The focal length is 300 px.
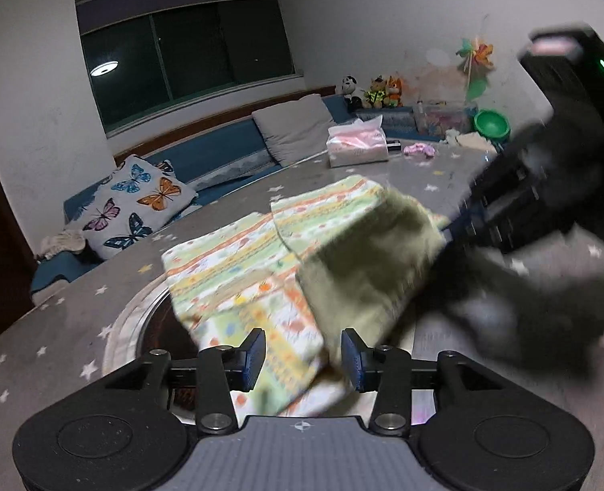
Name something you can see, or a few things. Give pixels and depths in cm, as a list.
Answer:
- butterfly cushion [137, 206]: 130.8 cm
- blue sofa [205, 154]: 177.9 cm
- grey star-print table cover [61, 331]: 30.6 cm
- tissue pack [358, 142]: 56.4 cm
- small patterned garment [238, 258]: 36.3 cm

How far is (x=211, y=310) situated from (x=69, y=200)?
1.705m

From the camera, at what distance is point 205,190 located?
1764mm

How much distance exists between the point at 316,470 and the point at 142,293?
14.48 inches

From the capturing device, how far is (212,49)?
229.3cm

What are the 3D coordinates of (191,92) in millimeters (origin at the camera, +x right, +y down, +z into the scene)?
(-993, -1396, 2331)

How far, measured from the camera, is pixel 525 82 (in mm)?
1244

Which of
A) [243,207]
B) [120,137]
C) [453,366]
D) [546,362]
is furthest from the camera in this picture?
[120,137]

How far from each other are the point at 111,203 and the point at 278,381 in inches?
57.73

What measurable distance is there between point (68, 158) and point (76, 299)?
1580 millimetres

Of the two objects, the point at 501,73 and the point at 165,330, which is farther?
the point at 501,73

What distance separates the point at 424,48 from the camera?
1696 mm

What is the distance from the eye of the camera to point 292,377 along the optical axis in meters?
0.190

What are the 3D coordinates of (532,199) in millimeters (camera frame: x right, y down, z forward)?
(130, -28, 130)

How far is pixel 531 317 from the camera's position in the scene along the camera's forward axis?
184mm

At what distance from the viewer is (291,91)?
2.748m

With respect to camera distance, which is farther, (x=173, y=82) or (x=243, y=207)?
(x=173, y=82)

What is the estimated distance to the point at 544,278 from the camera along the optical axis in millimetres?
213
